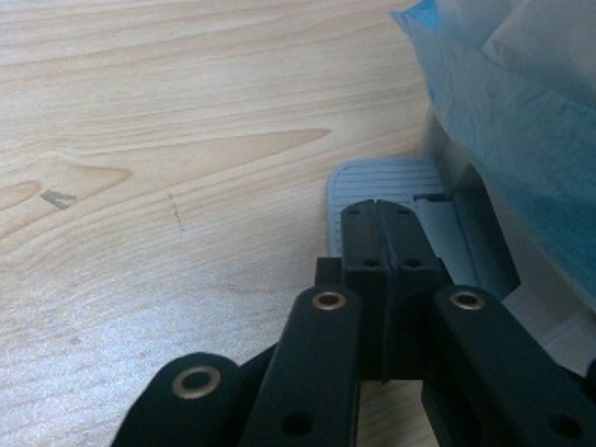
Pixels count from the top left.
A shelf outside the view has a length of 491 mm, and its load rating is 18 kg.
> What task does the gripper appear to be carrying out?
The gripper appears to be reaching towards the grey-blue ridged plastic part in front of it.
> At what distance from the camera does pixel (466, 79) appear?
3.4 inches
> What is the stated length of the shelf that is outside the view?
491 mm
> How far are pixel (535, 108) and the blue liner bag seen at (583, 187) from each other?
0.6 inches
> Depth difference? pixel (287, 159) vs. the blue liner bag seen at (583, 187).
3.6 inches
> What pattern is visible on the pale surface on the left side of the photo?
The surface displays a wood-grain pattern with flowing lines.
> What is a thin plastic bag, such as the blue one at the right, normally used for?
It is normally used for holding or containing items, such as rubbish.
